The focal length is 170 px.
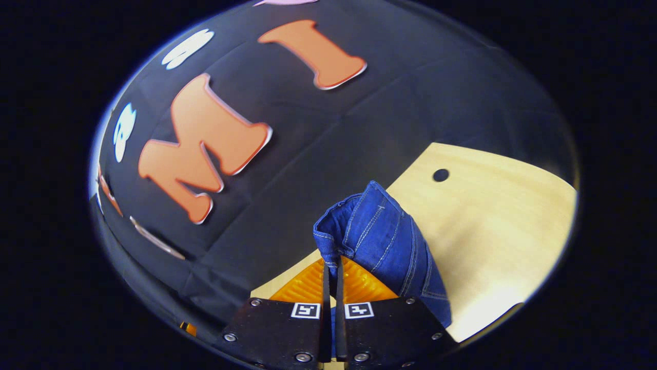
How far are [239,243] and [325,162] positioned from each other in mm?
443

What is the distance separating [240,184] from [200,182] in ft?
0.449

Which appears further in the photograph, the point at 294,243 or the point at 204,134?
the point at 294,243

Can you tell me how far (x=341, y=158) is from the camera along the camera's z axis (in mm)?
490

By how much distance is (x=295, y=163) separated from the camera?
0.467 metres

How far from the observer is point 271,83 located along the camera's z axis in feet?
1.125

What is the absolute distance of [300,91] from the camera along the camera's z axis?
0.379 metres

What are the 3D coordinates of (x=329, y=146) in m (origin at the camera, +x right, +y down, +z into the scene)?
(0.000, -0.143, 0.474)

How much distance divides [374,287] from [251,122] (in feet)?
1.558

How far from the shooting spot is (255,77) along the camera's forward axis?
12.51 inches

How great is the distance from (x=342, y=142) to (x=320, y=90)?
0.628 ft

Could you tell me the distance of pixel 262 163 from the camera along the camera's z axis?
0.438m

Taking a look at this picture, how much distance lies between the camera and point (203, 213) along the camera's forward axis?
42.5 cm

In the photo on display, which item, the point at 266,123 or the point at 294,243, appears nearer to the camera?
the point at 266,123

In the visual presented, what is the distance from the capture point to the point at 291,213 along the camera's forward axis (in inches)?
19.83

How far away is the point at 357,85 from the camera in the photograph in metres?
0.407

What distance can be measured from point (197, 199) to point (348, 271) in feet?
1.740

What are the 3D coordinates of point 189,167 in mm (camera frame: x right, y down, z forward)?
(-416, -73, 351)

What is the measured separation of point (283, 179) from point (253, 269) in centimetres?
45.1

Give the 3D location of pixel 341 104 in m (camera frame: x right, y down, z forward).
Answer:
(0.036, -0.284, 0.427)

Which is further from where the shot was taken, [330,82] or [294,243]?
[294,243]
